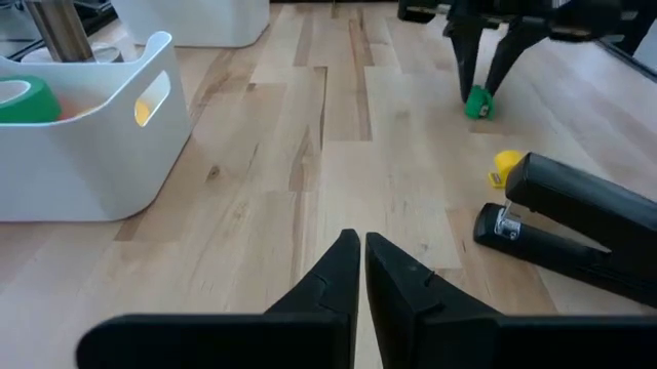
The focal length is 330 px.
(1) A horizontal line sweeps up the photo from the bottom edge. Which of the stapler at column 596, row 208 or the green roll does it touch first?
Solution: The stapler
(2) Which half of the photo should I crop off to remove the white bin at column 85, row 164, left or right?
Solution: Left
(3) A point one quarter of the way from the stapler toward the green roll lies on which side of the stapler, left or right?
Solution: Left
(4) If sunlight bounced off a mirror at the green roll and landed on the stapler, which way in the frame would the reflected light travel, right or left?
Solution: Right
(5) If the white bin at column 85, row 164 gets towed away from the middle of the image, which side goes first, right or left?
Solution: Left
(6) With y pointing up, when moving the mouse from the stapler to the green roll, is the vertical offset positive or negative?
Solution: Positive
